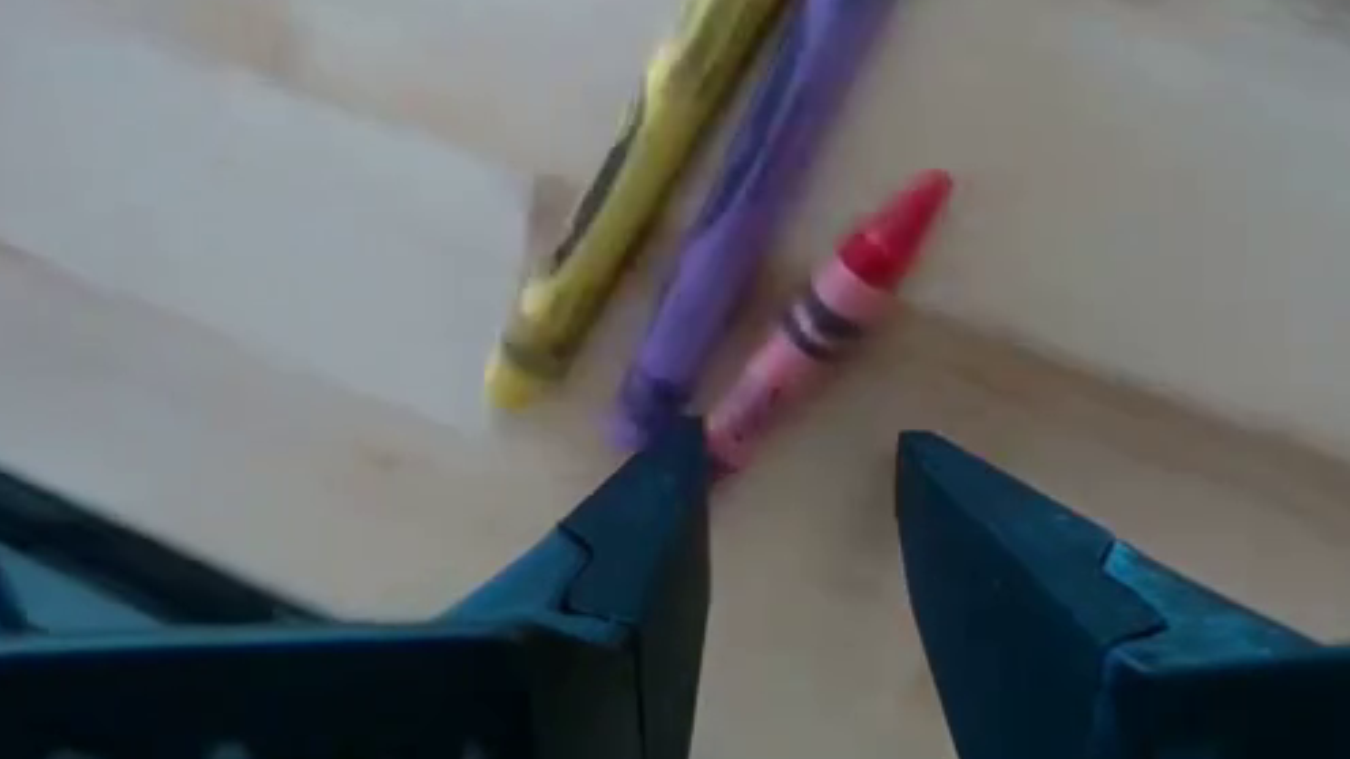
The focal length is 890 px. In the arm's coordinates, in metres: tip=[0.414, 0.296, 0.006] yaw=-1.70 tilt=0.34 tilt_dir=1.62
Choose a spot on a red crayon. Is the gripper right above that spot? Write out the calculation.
Red crayon: at (826, 316)
Going straight down, the gripper lands at: (835, 436)
Gap right in the picture ≈ -0.001 m
Gap up in the picture ≈ 0.018 m
Picture right, in the arm's axes = (cos(yaw), sin(yaw)) = (cos(-1.70), sin(-1.70)) = (-0.129, -0.992)
Picture up, in the arm's axes = (-sin(yaw), cos(yaw)) = (0.992, -0.129)
Move = gap right * picture right + gap up * picture up = -0.001 * (-0.129, -0.992) + 0.018 * (0.992, -0.129) = (0.018, -0.001) m
Target = tip + move = (0.414, 0.296) + (0.018, -0.001) = (0.432, 0.295) m
Length of the move = sqrt(0.018^2 + (-0.001)^2) = 0.018 m
Lined up (within 0.02 m)? 0.018 < 0.02, so yes
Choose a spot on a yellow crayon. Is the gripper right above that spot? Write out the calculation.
Yellow crayon: at (657, 121)
Going straight down, the gripper lands at: (835, 436)
Gap right in the picture ≈ -0.020 m
Gap up in the picture ≈ 0.041 m
Picture right, in the arm's axes = (cos(yaw), sin(yaw)) = (cos(-1.70), sin(-1.70)) = (-0.129, -0.992)
Picture up, in the arm's axes = (-sin(yaw), cos(yaw)) = (0.992, -0.129)
Move = gap right * picture right + gap up * picture up = -0.020 * (-0.129, -0.992) + 0.041 * (0.992, -0.129) = (0.043, 0.015) m
Target = tip + move = (0.414, 0.296) + (0.043, 0.015) = (0.457, 0.311) m
Length of the move = sqrt(0.043^2 + 0.015^2) = 0.046 m
Lined up (within 0.02 m)? 0.046 >= 0.02, so no
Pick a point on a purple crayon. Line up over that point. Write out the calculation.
Purple crayon: at (779, 121)
Going straight down, the gripper lands at: (835, 436)
Gap right in the picture ≈ -0.006 m
Gap up in the picture ≈ 0.042 m
Picture right, in the arm's axes = (cos(yaw), sin(yaw)) = (cos(-1.70), sin(-1.70)) = (-0.129, -0.992)
Picture up, in the arm's axes = (-sin(yaw), cos(yaw)) = (0.992, -0.129)
Move = gap right * picture right + gap up * picture up = -0.006 * (-0.129, -0.992) + 0.042 * (0.992, -0.129) = (0.042, 0.001) m
Target = tip + move = (0.414, 0.296) + (0.042, 0.001) = (0.456, 0.297) m
Length of the move = sqrt(0.042^2 + 0.001^2) = 0.042 m
Lined up before moving (within 0.02 m)? 0.042 >= 0.02, so no
